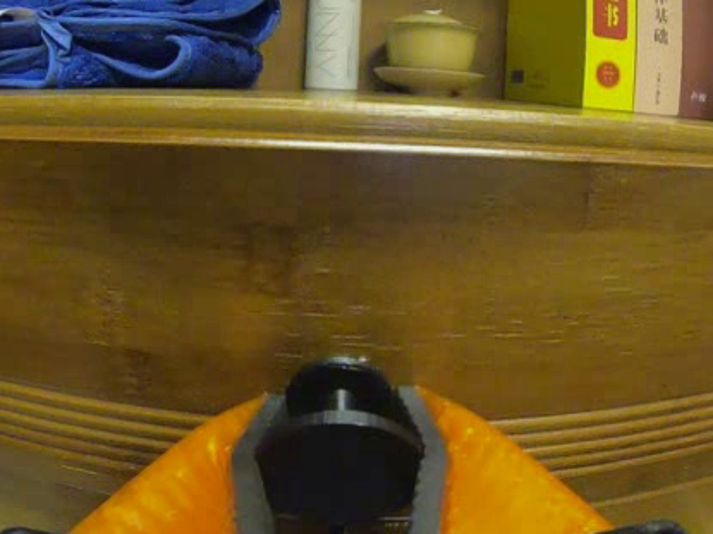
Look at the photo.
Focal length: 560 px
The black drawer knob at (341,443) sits 12cm from the camera.
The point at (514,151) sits 15cm from the camera.
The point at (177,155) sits 14cm from the camera.
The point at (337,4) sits 45cm from the camera.
